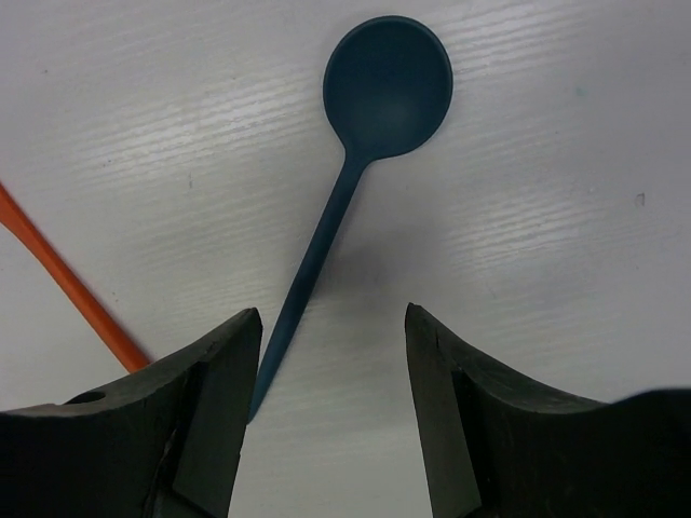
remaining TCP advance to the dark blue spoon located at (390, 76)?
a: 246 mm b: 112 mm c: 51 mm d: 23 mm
c: 51 mm

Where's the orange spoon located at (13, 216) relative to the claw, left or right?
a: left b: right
a: left

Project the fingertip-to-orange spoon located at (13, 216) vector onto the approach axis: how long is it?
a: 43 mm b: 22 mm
a: 43 mm

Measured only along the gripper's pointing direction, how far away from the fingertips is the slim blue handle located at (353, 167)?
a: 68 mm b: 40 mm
b: 40 mm

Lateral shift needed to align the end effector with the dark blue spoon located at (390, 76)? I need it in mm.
19 mm to the right

